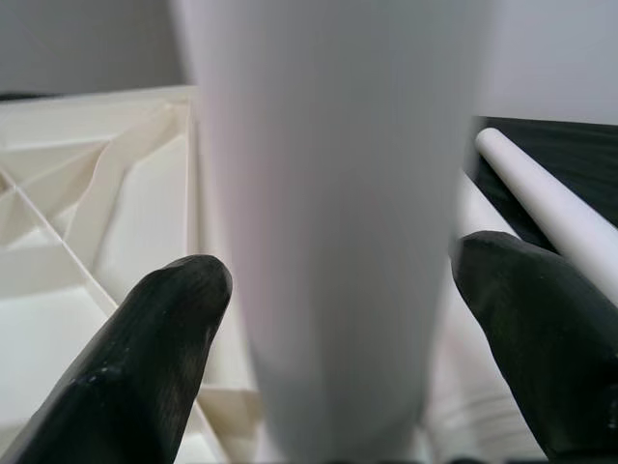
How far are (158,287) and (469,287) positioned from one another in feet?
0.21

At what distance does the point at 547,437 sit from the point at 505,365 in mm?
22

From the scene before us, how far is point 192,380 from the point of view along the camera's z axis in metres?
0.08

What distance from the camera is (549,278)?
71 millimetres

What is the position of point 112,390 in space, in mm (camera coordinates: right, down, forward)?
(-28, 23, 56)

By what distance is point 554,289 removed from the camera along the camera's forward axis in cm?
6.7

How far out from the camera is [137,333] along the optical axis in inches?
2.47

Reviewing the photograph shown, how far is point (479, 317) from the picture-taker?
9.2 centimetres

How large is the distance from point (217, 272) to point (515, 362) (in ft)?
0.22

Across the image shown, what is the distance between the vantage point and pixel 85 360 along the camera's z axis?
6.1 cm

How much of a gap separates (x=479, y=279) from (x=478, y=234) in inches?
0.58

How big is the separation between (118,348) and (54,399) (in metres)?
0.01

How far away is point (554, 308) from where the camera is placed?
6.5 centimetres

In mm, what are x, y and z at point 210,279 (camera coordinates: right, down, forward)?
(-22, 12, 86)

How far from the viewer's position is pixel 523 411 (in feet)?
0.25

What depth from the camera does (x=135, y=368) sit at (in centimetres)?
5.8

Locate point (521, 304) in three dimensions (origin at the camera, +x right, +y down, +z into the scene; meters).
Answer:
(0.039, 0.014, 0.072)
